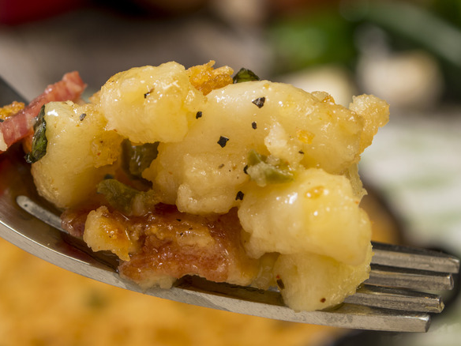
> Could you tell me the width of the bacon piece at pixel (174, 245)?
Roughly 0.3 inches.
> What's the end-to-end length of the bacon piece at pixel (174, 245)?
Roughly 0.9 inches.
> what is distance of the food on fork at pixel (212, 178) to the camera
Roughly 3.6 inches.
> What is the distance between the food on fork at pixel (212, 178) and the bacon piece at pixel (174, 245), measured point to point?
Roughly 0.4 inches.
